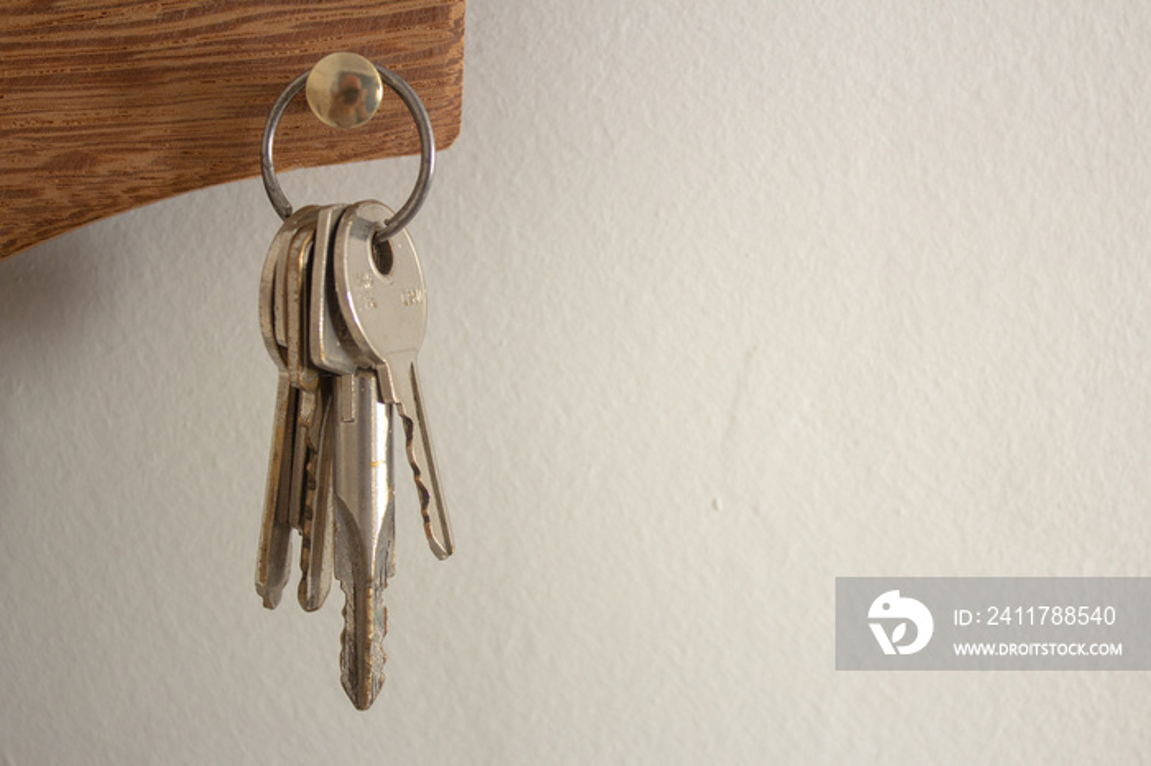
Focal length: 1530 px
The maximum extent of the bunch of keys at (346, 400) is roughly 9.5 cm.
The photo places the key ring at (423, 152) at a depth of 22.1 cm.
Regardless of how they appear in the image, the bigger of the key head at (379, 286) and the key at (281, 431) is the key.
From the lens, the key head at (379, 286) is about 22.1 cm away.
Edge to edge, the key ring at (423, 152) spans 2.5 cm.
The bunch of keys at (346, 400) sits 22.3 cm from the camera.
